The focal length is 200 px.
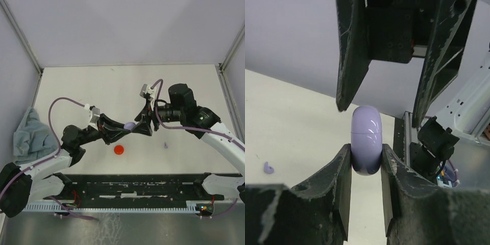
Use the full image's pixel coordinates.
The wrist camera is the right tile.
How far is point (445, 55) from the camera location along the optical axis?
0.153 metres

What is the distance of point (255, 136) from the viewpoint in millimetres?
479

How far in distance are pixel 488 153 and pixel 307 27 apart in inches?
31.25

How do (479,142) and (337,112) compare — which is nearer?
(337,112)

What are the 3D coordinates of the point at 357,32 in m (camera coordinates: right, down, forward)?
(-0.007, -0.069, 0.153)

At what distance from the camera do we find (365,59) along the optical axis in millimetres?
180

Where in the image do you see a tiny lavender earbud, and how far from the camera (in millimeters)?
(268, 167), 408 millimeters

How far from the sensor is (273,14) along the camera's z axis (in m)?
0.690

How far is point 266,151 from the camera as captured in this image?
453 millimetres

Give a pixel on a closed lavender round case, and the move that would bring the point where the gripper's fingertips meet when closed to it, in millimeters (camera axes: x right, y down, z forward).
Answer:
(366, 138), offset (0, -10, -30)

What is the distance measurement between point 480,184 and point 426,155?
206mm

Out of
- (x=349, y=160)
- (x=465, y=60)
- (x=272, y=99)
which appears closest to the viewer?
(x=349, y=160)

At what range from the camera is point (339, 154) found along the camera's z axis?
120 millimetres

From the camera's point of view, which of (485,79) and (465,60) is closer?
(485,79)

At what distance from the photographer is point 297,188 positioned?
0.074 m

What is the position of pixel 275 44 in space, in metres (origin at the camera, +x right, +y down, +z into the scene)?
(-0.346, -0.294, 0.745)

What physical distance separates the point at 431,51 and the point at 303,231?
0.402 feet

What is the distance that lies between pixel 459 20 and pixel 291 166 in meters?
0.421

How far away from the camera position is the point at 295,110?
61.6cm
